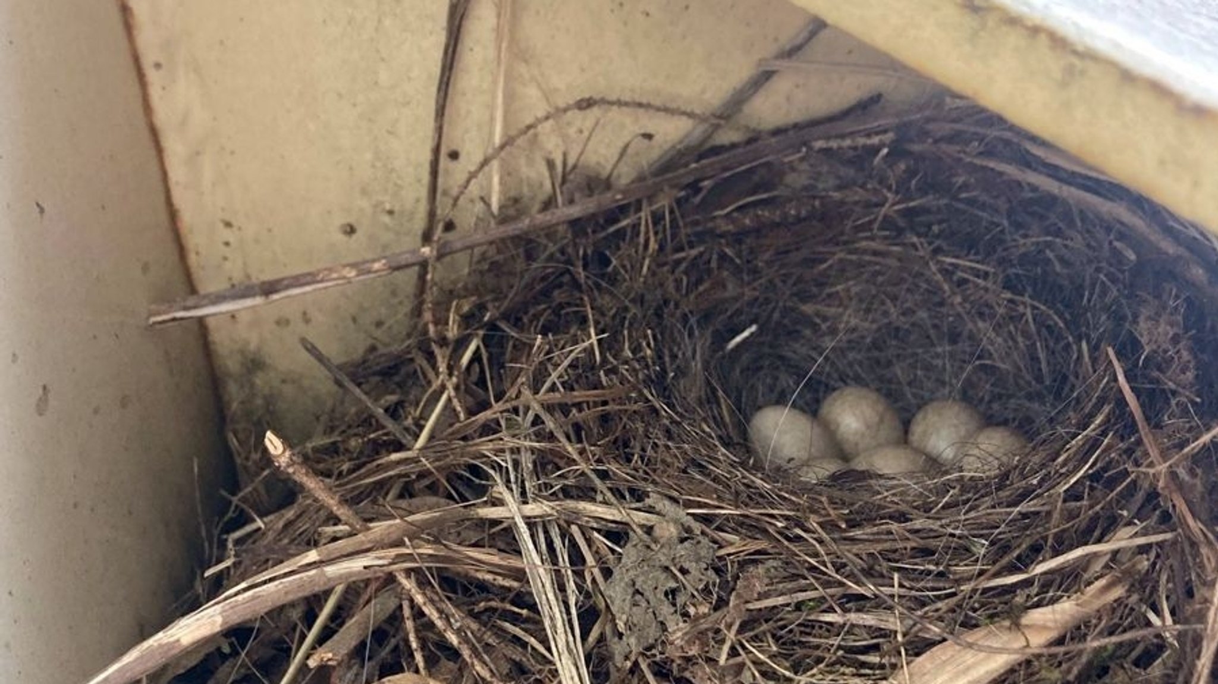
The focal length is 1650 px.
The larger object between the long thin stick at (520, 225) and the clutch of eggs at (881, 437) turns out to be the long thin stick.
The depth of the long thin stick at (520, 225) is 33.6cm.
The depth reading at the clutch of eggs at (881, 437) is 34.6cm.
